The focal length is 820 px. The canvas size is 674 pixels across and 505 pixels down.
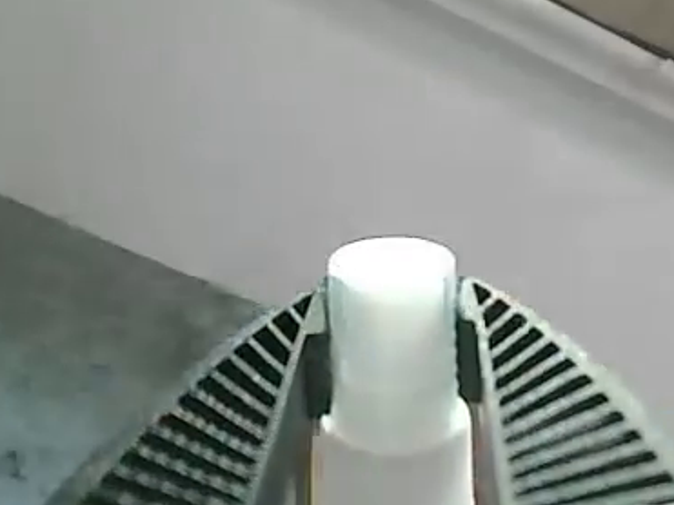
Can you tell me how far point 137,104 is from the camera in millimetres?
513

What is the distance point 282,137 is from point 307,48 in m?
0.060

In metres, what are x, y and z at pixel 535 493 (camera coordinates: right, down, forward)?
(0.021, 0.025, 0.088)

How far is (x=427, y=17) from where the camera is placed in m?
0.472

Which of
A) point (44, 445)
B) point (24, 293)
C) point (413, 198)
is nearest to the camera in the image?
point (44, 445)

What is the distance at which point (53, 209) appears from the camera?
0.549 m

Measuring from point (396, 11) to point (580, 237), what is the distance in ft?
0.626

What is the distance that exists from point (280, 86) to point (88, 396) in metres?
0.209

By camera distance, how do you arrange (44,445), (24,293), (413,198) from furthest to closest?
1. (413,198)
2. (24,293)
3. (44,445)

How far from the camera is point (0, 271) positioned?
1.581ft

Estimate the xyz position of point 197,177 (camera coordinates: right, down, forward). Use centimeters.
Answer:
(-9.0, -4.9, 53.2)

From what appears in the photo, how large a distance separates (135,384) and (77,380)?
0.099ft

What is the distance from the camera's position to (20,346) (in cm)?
44.0

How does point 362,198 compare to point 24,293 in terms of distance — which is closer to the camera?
point 24,293

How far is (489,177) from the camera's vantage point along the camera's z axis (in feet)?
1.697

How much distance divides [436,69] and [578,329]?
0.210 meters

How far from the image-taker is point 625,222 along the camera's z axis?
1.719 ft

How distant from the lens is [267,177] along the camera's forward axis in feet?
1.735

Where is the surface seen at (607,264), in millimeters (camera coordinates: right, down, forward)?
(180, 8, 539)

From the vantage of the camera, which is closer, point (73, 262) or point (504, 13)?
point (504, 13)

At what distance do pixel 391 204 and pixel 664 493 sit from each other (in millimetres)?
448

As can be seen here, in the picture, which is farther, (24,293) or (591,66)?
(24,293)

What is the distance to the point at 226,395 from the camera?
10.8 centimetres
